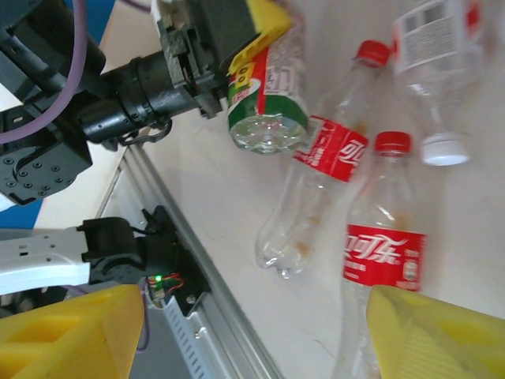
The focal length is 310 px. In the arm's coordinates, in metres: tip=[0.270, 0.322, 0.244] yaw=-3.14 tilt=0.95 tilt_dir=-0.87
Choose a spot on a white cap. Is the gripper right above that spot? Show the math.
White cap: at (443, 149)
Going straight down, the gripper lands at: (424, 273)
Error right in the image ≈ 0.023 m
Error up in the image ≈ 0.091 m
Image right, in the arm's axes = (cos(yaw), sin(yaw)) = (cos(-3.14), sin(-3.14)) = (-1.000, -0.002)
Image up, in the arm's axes = (-sin(yaw), cos(yaw)) = (0.002, -1.000)
Move = error right × image right + error up × image up = 0.023 × (-1.000, -0.002) + 0.091 × (0.002, -1.000) = (-0.023, -0.091) m
Goal = tip + move = (0.270, 0.322) + (-0.023, -0.091) = (0.247, 0.231) m
Distance to move = √((-0.023)² + (-0.091)²) = 0.094 m
Lined up (within 0.02 m)? 0.094 ≥ 0.02, so no
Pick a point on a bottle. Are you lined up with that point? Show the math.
Bottle: at (323, 165)
Going straight down, the gripper lands at: (424, 273)
Error right in the image ≈ -0.070 m
Error up in the image ≈ 0.093 m
Image right, in the arm's axes = (cos(yaw), sin(yaw)) = (cos(-3.14), sin(-3.14)) = (-1.000, -0.002)
Image up, in the arm's axes = (-sin(yaw), cos(yaw)) = (0.002, -1.000)
Move = error right × image right + error up × image up = -0.070 × (-1.000, -0.002) + 0.093 × (0.002, -1.000) = (0.070, -0.093) m
Goal = tip + move = (0.270, 0.322) + (0.070, -0.093) = (0.340, 0.229) m
Distance to move = √(0.070² + (-0.093)²) = 0.116 m
Lined up (within 0.02 m)? 0.116 ≥ 0.02, so no
